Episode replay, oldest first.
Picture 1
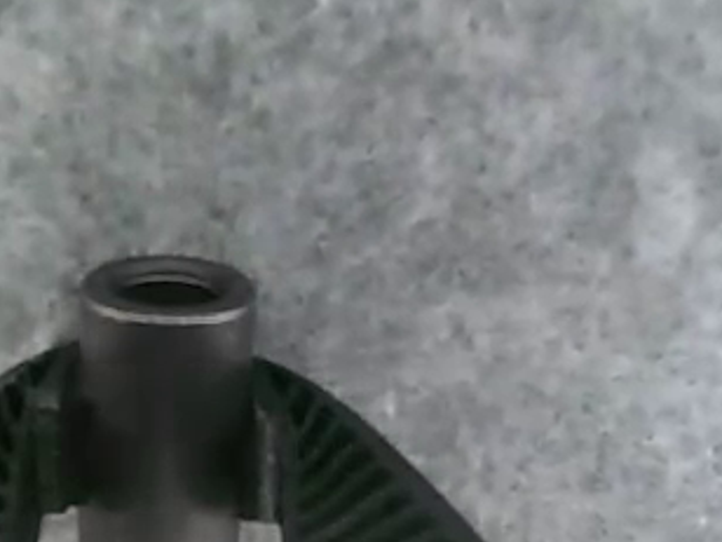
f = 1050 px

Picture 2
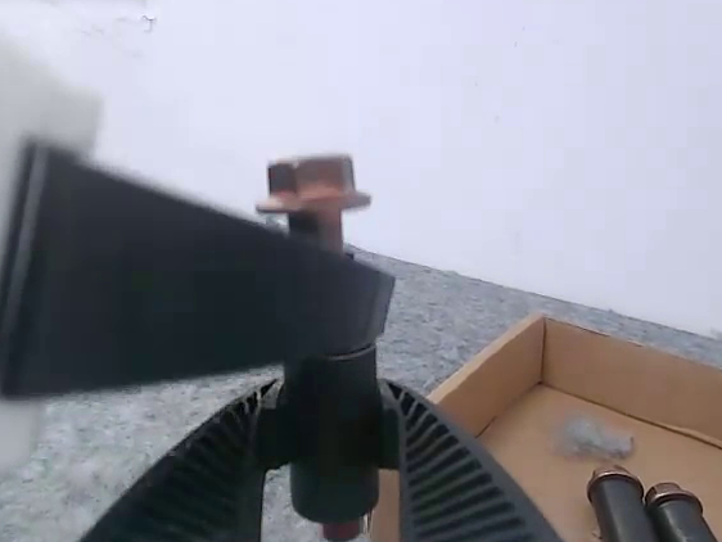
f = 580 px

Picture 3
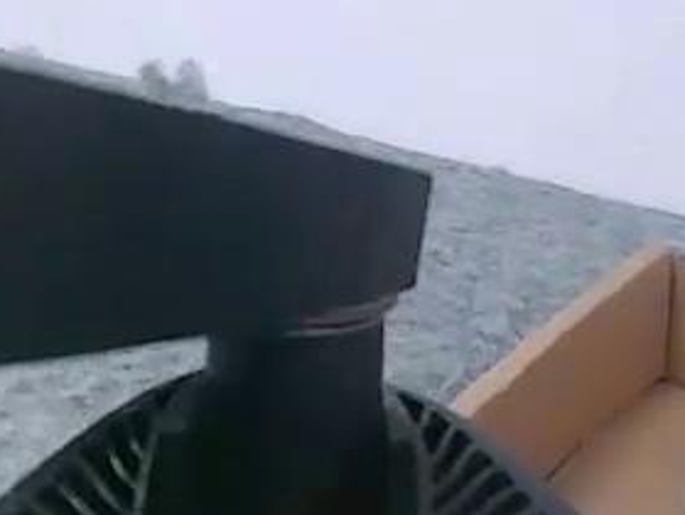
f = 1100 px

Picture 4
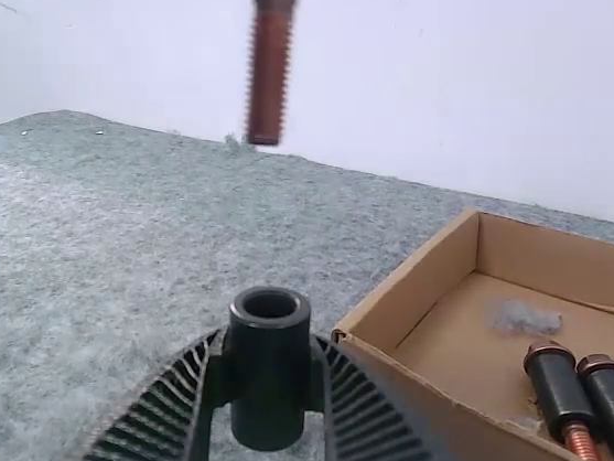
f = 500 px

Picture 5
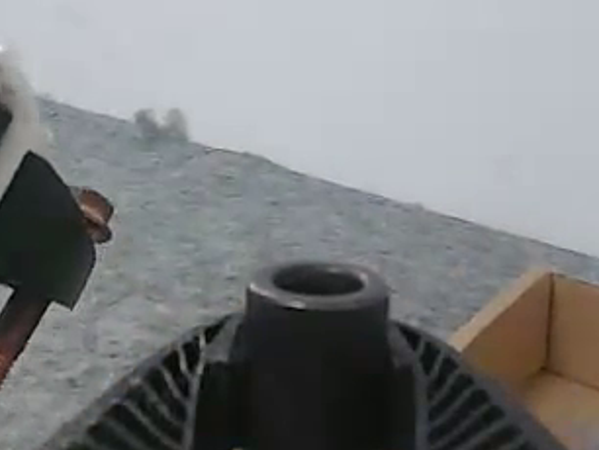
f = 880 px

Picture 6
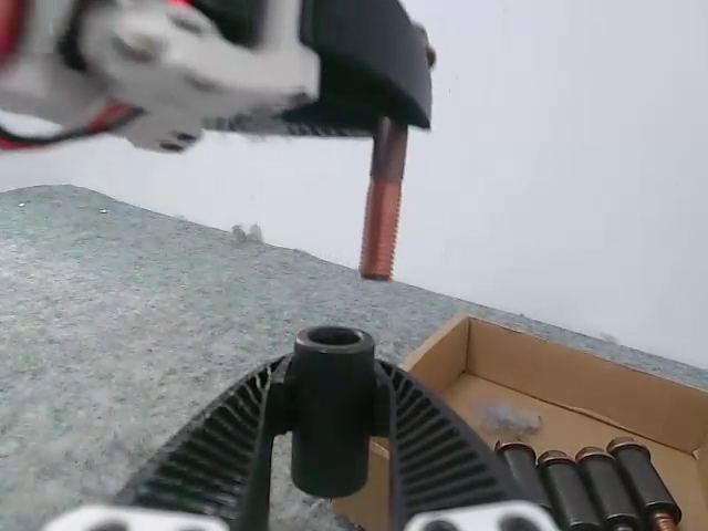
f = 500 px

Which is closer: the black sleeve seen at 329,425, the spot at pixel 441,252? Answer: The black sleeve seen at 329,425
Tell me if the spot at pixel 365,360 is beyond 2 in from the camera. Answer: Yes
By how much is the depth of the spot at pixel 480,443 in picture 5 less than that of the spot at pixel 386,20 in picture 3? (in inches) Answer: 15.5 in
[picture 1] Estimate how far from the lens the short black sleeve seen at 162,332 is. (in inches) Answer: 4.1 in
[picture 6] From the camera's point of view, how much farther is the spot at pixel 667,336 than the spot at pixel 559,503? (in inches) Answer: 7.5 in
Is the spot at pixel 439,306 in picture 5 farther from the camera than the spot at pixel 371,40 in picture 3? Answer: No
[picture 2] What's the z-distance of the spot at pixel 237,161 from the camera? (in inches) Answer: 22.4 in
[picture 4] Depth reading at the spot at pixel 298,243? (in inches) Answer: 13.5 in
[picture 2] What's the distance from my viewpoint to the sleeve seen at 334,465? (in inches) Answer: 4.5 in
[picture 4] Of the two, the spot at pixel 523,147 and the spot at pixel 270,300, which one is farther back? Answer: The spot at pixel 523,147
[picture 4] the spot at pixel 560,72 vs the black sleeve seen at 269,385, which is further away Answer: The spot at pixel 560,72
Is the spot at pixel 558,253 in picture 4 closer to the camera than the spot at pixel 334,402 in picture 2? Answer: No
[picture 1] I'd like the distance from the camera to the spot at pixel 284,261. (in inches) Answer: 4.9 in
